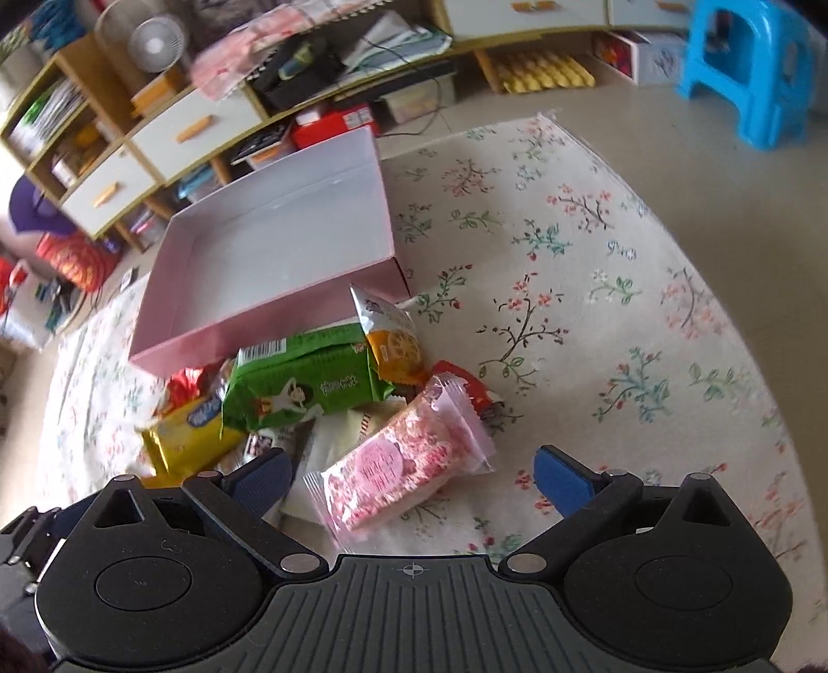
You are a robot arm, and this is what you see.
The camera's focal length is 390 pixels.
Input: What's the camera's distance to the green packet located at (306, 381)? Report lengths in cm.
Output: 20.4
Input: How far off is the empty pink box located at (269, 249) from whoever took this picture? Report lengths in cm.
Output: 34.2
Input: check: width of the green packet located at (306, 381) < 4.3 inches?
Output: Yes
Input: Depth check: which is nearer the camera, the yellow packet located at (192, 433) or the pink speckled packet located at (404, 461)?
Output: pink speckled packet
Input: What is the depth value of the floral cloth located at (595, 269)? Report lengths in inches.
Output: 9.4
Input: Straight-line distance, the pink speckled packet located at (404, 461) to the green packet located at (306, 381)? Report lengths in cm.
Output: 7.3
